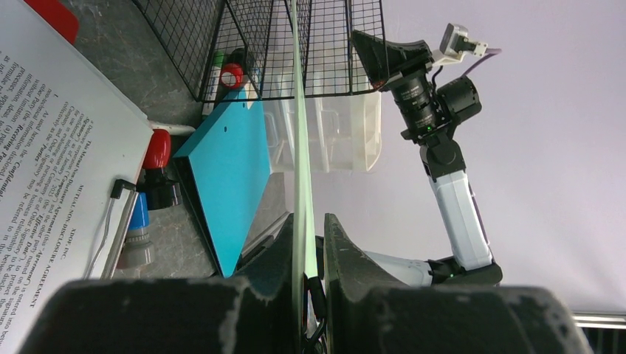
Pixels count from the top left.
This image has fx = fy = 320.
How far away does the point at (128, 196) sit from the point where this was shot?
I'd say 25.7 centimeters.
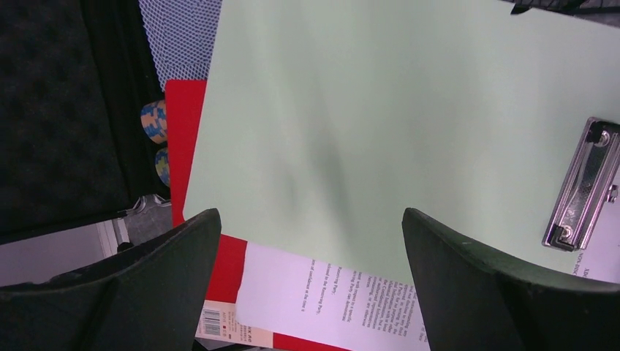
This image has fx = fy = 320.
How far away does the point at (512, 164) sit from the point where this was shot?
I'd say 23.3 centimeters.
